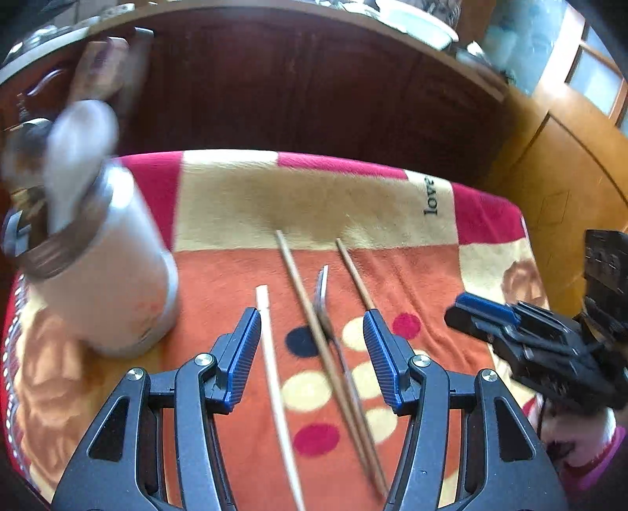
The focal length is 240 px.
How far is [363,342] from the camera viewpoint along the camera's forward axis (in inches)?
7.87

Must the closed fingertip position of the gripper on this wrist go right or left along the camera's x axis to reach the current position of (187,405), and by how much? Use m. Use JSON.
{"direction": "left", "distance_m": 0.035}

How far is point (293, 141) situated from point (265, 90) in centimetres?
25.1

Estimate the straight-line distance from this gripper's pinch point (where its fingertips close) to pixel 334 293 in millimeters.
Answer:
93

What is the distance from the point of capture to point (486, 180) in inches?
35.18

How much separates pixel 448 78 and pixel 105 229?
109.7cm

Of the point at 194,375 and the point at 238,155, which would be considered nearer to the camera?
the point at 194,375

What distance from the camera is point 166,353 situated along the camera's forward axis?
0.505 feet

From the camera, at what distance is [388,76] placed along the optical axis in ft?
2.20

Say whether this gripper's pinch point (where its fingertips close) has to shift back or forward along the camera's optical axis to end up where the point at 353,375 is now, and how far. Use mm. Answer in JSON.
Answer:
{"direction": "forward", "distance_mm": 50}

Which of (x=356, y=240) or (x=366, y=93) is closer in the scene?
(x=356, y=240)

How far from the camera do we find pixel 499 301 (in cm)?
27.1

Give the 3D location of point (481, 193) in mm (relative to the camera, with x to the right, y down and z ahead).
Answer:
(289, -109, 325)

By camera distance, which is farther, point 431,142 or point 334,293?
point 431,142

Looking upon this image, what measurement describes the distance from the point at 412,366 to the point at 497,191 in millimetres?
1183

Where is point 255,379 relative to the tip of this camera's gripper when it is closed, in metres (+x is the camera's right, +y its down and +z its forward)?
(-0.041, 0.057, 0.032)

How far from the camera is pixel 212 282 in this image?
198mm

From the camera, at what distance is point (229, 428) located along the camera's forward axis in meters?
0.14

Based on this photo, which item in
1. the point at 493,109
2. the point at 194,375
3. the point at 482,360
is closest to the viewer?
the point at 194,375

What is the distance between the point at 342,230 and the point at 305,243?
4.3cm

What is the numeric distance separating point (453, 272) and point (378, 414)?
0.20 metres

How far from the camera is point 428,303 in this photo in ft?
0.79

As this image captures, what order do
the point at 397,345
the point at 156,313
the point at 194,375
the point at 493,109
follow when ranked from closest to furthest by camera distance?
the point at 194,375
the point at 397,345
the point at 156,313
the point at 493,109

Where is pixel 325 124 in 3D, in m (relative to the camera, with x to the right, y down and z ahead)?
(0.058, -0.516, 0.838)

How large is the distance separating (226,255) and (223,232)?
0.077 feet

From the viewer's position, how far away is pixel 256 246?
0.23 m

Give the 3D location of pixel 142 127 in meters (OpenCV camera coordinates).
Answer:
(-0.657, -0.508, 0.677)
